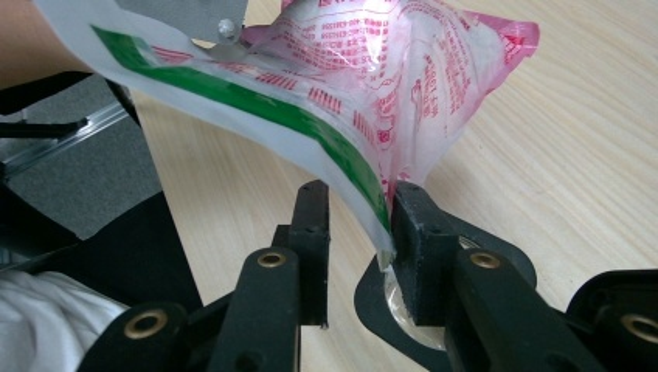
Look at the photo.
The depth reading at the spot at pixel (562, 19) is thirty-one centimetres.
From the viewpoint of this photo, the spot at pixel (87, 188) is one hundred twelve centimetres away.
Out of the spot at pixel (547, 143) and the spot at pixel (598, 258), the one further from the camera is the spot at pixel (547, 143).
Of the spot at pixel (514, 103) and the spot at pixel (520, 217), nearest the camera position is the spot at pixel (520, 217).
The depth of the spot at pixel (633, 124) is twenty-six centimetres.
